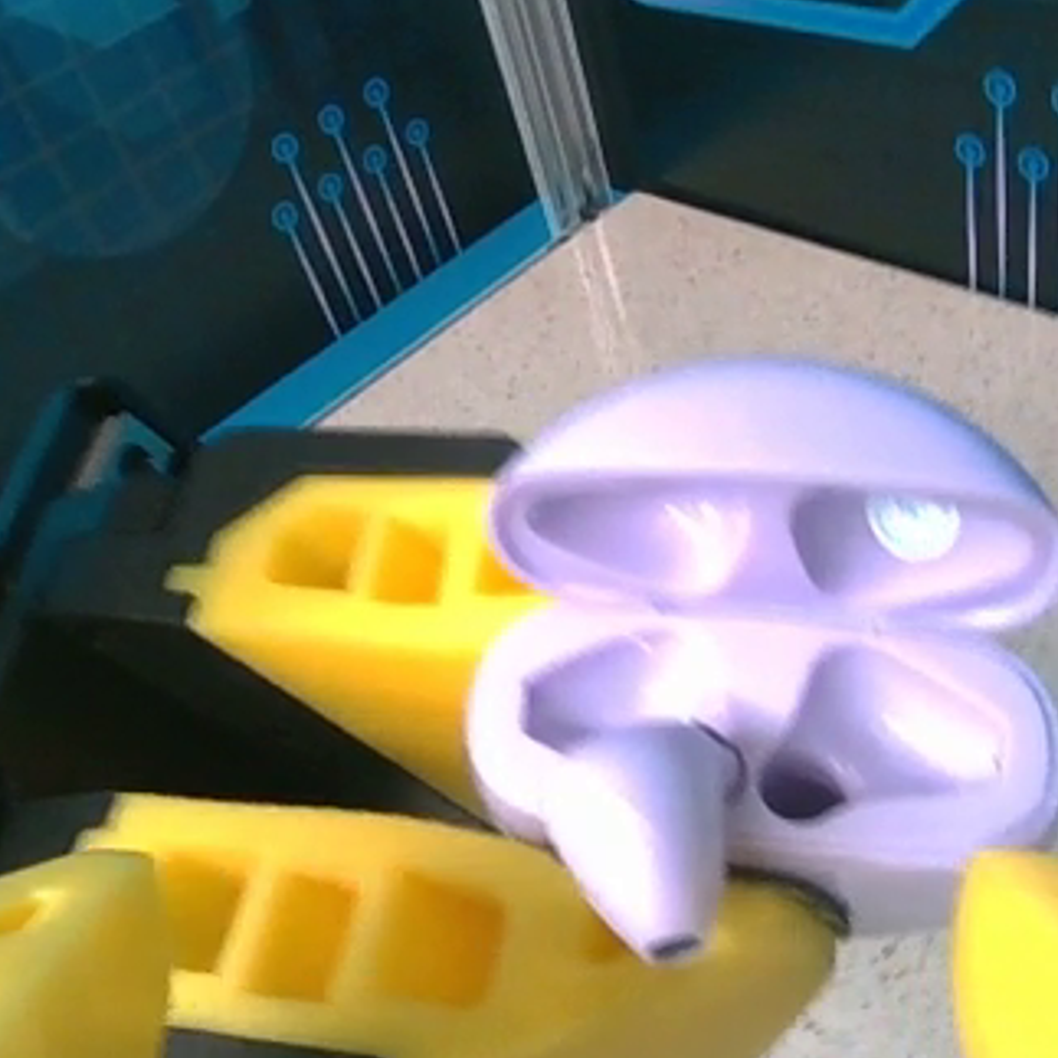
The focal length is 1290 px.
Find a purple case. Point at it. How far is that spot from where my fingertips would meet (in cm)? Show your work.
Where the fingertips would meet: at (557, 915), depth ≈ 9.3 cm
Purple case: at (784, 555), depth ≈ 10.7 cm
Forward = object depth - fingertip depth = 10.7 - 9.3 = 1.4 cm
Right of the fingertips ≈ 1.9 cm
Down from the fingertips ≈ -2.5 cm
Distance = √(forward² + right² + down²) = √(1.4² + 1.9² + (-2.5)²) = 3.4 cm
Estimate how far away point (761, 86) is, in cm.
76.4
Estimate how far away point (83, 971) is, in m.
0.079
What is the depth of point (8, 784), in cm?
13.5
